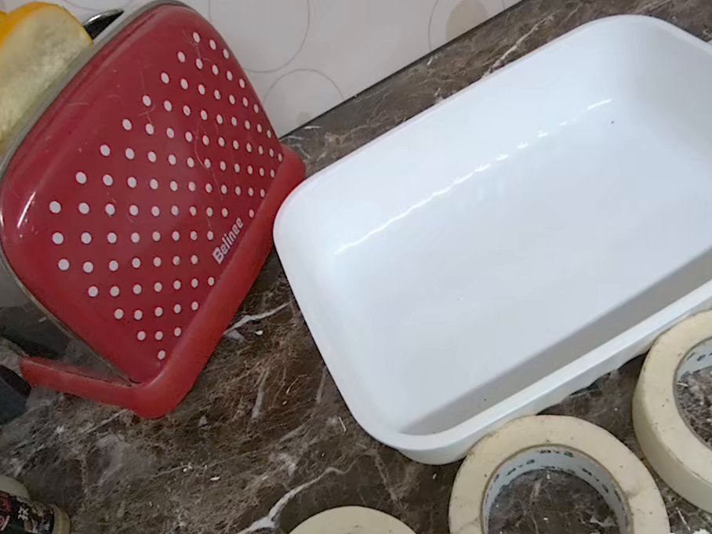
**Sorting the image centre and the red polka-dot toaster at x=147, y=179 by x descending, which comes first, the centre or the object?**
the centre

**Which half of the photo, right or left, would you crop off to get rid of the red polka-dot toaster at x=147, y=179?**
left

